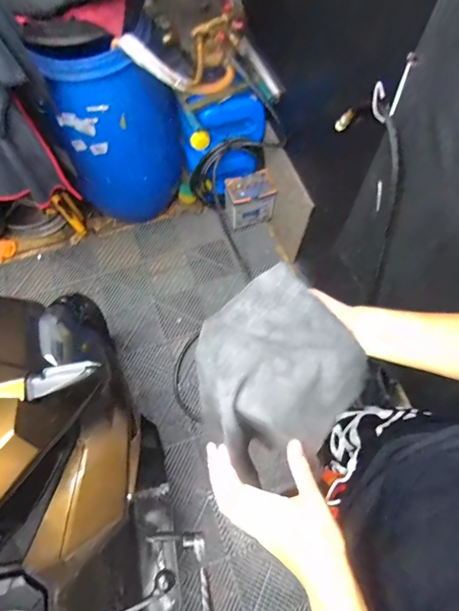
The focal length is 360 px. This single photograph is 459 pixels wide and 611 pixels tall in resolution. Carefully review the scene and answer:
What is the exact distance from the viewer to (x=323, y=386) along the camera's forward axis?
1.452 ft

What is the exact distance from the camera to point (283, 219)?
157.5 cm

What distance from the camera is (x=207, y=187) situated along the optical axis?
5.292 feet

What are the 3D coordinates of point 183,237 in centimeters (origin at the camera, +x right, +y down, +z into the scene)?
(-21.5, -32.0, 170.4)

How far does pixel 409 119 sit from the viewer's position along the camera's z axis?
0.719 m

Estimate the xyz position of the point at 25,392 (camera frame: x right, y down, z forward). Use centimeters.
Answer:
(-25.6, 10.9, 45.4)

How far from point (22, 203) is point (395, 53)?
1.543 metres

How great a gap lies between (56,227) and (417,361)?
1726mm

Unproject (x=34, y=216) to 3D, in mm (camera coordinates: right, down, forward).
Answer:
(-902, -413, 1666)

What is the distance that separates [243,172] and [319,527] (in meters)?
1.449

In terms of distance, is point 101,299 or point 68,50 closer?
point 68,50

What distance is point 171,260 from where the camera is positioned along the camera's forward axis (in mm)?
1662

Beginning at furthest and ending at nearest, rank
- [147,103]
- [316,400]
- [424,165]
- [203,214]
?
[203,214] → [147,103] → [424,165] → [316,400]

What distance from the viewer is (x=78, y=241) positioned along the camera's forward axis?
175.2cm

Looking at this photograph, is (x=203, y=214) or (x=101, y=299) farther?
(x=203, y=214)

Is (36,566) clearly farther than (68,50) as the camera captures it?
No

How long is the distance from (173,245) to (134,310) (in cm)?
35.9

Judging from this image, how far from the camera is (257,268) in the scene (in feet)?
5.387

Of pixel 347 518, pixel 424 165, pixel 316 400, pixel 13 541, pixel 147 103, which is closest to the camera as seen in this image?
pixel 316 400

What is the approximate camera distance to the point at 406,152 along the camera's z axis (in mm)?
749

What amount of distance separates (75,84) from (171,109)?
1.171ft

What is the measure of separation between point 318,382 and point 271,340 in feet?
0.251

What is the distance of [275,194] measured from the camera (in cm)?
155.7
